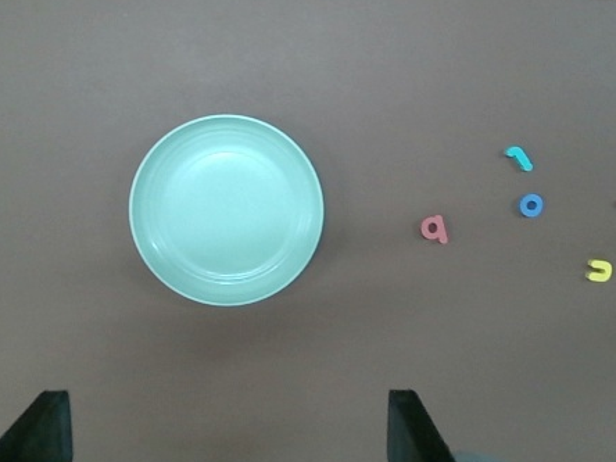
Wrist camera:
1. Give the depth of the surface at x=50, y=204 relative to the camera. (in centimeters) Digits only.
55
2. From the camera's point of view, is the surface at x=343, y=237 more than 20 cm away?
Yes
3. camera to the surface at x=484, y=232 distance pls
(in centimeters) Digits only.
60
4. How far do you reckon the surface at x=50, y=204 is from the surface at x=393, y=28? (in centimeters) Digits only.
40
